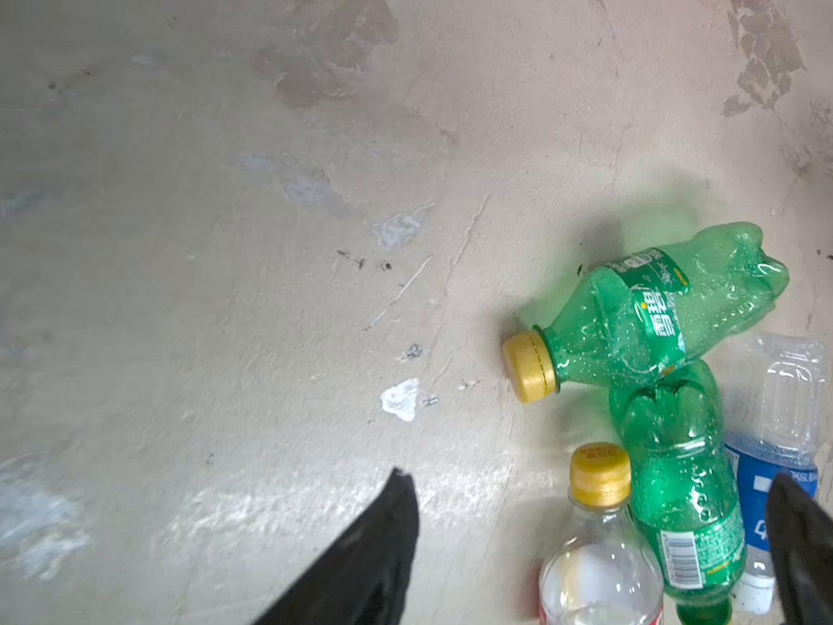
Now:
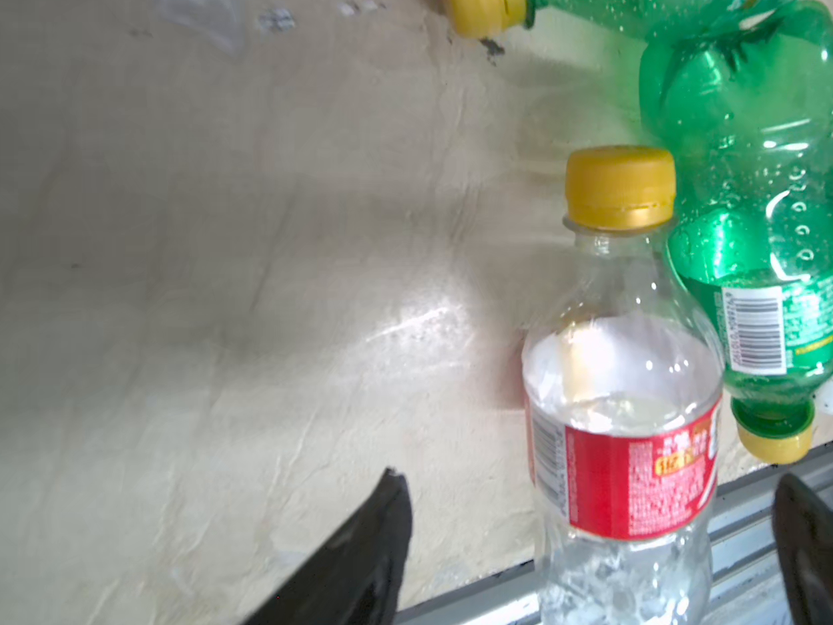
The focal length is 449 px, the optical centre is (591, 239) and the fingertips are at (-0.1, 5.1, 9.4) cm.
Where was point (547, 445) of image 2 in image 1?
out of view
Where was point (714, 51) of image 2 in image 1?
[648, 395]
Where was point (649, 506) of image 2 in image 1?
out of view
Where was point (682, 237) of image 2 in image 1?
[636, 496]
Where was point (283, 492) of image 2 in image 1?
out of view
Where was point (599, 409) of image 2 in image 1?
[582, 617]
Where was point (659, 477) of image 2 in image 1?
out of view
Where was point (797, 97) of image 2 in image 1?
[692, 424]
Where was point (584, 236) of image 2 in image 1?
[577, 505]
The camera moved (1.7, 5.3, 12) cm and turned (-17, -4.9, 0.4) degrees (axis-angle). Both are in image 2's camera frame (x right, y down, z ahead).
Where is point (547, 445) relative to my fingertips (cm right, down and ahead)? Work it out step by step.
Same point in image 1: out of view, so can't triangulate
Depth ≈ 12.1 cm
Right of the camera ≈ -1.2 cm
Down from the camera ≈ 5.2 cm
Offset = (right, down, depth) − fingertips = (-1.2, 5.2, 12.1) − (-0.1, 5.1, 9.4) = (-1.1, 0.1, 2.7) cm
If I closed now, would that point be between the fingertips? no
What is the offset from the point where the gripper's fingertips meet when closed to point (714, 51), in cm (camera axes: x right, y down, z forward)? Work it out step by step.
Same point in image 1: (648, 395)
Lens distortion: small, but non-square pixels can throw off triangulation
Depth ≈ 12.0 cm
Right of the camera ≈ 3.3 cm
Down from the camera ≈ -4.7 cm
Offset = (right, down, depth) − fingertips = (3.3, -4.7, 12.0) − (-0.1, 5.1, 9.4) = (3.4, -9.8, 2.6) cm
If I closed now, would that point be between the fingertips? no
